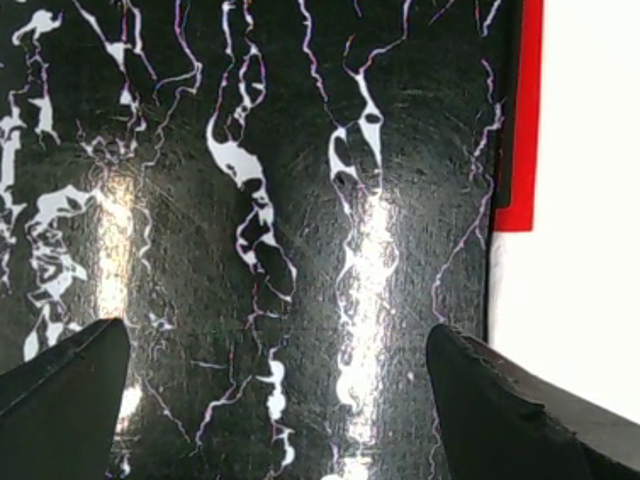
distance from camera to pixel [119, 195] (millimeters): 293
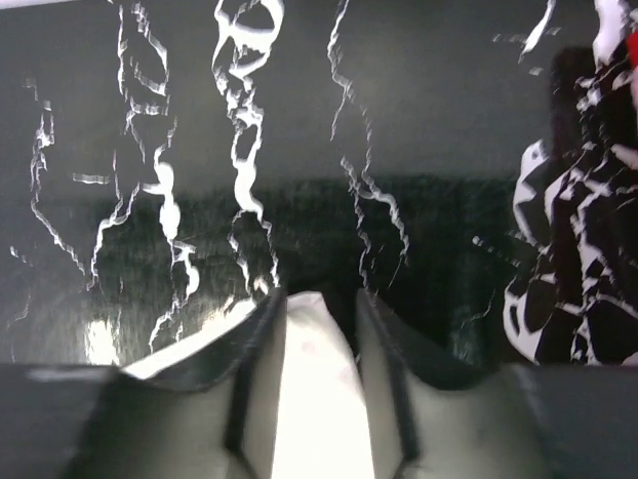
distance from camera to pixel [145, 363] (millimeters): 165
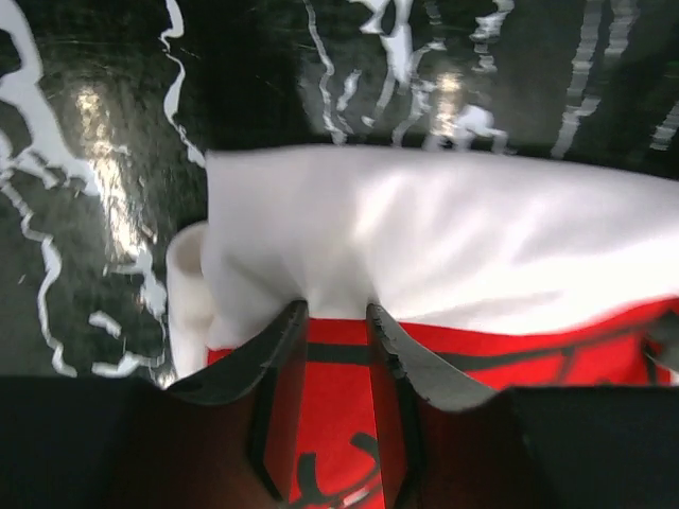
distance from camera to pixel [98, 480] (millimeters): 29
